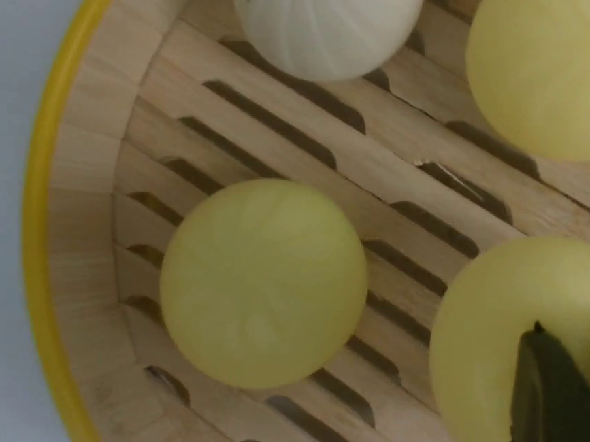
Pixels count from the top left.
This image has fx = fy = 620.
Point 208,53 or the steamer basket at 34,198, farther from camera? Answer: point 208,53
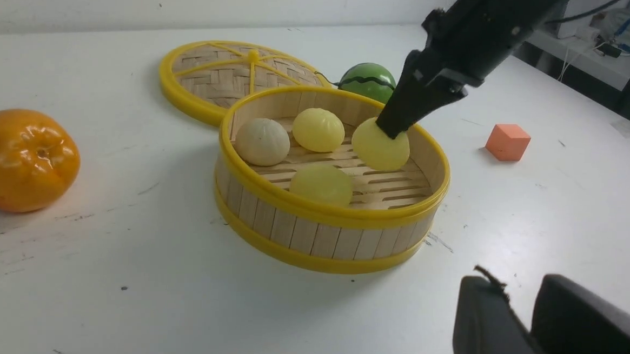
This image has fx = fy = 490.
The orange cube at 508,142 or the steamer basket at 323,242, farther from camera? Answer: orange cube
